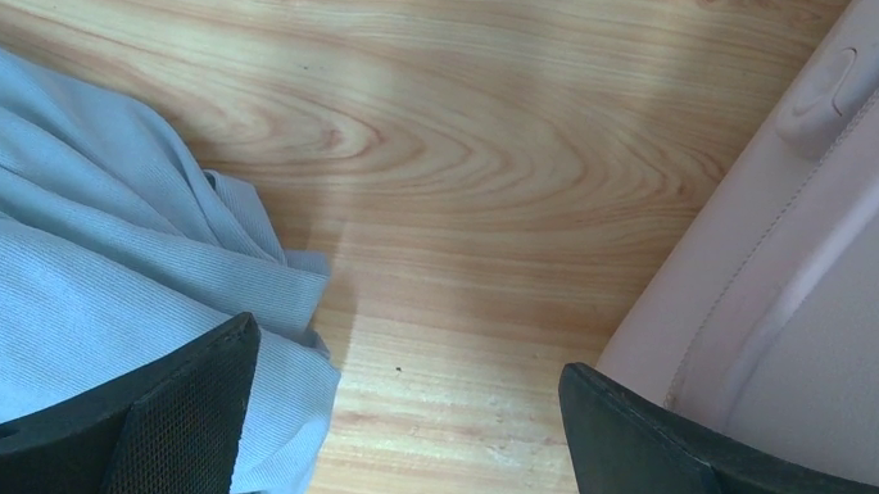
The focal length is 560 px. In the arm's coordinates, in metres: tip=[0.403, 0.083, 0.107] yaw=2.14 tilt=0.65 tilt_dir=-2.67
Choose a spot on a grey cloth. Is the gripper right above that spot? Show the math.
Grey cloth: at (63, 252)
Spot straight below the gripper: (396, 290)
Error right in the image ≈ -0.097 m
Error up in the image ≈ 0.028 m
Image right, in the arm's axes = (cos(yaw), sin(yaw)) = (cos(2.14), sin(2.14)) = (-0.539, 0.842)
Image up, in the arm's axes = (-sin(yaw), cos(yaw)) = (-0.842, -0.539)
Move = error right × image right + error up × image up = -0.097 × (-0.539, 0.842) + 0.028 × (-0.842, -0.539) = (0.029, -0.097) m
Target = tip + move = (0.403, 0.083) + (0.029, -0.097) = (0.432, -0.014) m
Distance to move = √(0.029² + (-0.097)²) = 0.101 m
Lined up (within 0.02 m)? 0.101 ≥ 0.02, so no
